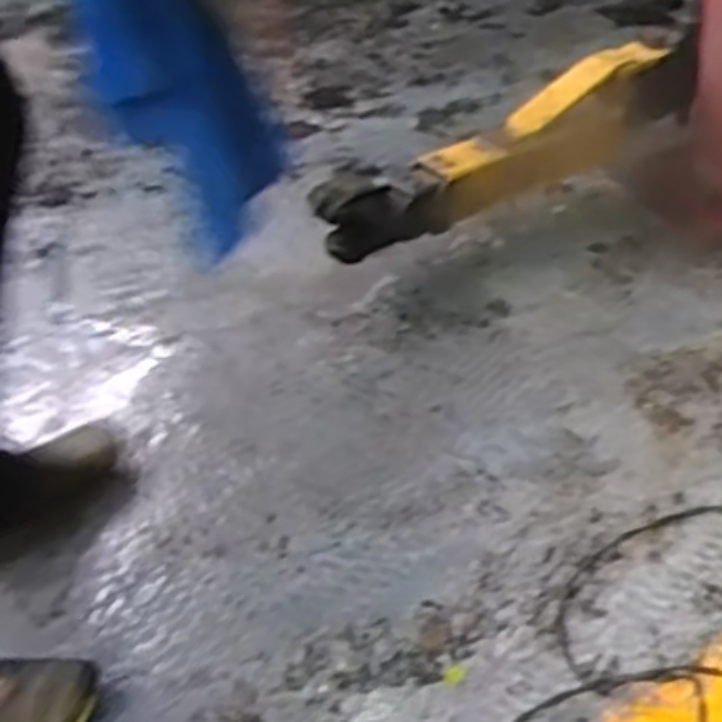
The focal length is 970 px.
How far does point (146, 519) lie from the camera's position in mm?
1363

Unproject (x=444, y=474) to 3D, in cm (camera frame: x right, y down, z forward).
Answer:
(11.7, 15.6, 134.2)

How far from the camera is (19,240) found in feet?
6.210

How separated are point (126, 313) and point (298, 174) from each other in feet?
2.059

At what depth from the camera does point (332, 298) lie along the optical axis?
5.787ft

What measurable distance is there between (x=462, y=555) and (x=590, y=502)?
189mm

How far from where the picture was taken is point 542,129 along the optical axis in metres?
1.836

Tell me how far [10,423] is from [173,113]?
0.886 m

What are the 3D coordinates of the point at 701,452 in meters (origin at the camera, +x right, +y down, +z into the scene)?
(0.478, 0.131, 1.320)

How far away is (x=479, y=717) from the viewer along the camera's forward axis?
3.403ft

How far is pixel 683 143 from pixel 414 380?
0.932 m

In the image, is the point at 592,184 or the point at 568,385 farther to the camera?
the point at 592,184

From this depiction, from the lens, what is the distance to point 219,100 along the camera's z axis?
713mm

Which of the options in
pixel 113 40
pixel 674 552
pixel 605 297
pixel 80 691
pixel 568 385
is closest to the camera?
pixel 113 40

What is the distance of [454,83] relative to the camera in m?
2.624

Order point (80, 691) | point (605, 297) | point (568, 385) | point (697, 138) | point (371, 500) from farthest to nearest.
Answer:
point (697, 138), point (605, 297), point (568, 385), point (371, 500), point (80, 691)

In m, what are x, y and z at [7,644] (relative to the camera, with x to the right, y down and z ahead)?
(-0.402, 0.328, 1.218)

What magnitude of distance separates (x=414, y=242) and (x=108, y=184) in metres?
0.742

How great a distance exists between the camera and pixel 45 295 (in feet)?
6.107

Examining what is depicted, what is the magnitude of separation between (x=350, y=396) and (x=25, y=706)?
24.81 inches

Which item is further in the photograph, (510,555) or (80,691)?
(510,555)

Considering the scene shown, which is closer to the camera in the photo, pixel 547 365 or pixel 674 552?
pixel 674 552

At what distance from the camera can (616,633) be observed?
3.600 ft
